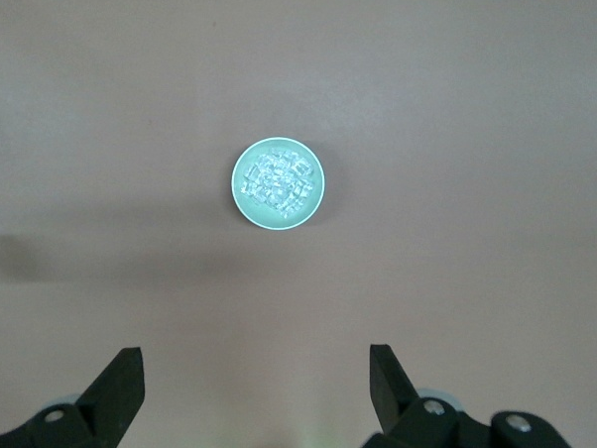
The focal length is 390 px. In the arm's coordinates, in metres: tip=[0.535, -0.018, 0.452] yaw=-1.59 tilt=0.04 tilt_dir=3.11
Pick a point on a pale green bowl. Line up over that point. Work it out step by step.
Pale green bowl: at (258, 213)
Spot straight below the gripper: (272, 208)
Offset right in the image: about -0.021 m
Offset up in the image: about -0.005 m
Image right, in the arm's axes = (cos(yaw), sin(yaw)) = (cos(-1.59), sin(-1.59)) = (-0.019, -1.000)
Image up, in the arm's axes = (-sin(yaw), cos(yaw)) = (1.000, -0.019)
Move = offset right * image right + offset up * image up = -0.021 * (-0.019, -1.000) + (-0.005) * (1.000, -0.019) = (-0.005, 0.021) m
Target = tip + move = (0.535, -0.018) + (-0.005, 0.021) = (0.530, 0.003) m
Distance to move = sqrt((-0.005)^2 + 0.021^2) = 0.022 m
Lined up before moving (within 0.02 m)? 0.022 >= 0.02, so no
